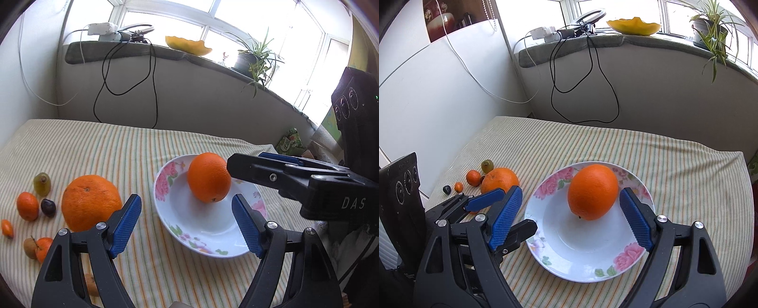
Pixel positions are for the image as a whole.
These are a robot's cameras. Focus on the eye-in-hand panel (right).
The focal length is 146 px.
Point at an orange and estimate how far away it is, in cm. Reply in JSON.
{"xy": [592, 192], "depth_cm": 16.5}
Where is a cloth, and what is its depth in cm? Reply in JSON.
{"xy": [675, 171], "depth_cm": 21.1}
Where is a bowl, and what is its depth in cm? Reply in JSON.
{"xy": [568, 246], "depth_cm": 16.9}
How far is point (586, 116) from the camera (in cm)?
58.2
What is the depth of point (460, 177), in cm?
31.7
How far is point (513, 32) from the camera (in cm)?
45.7
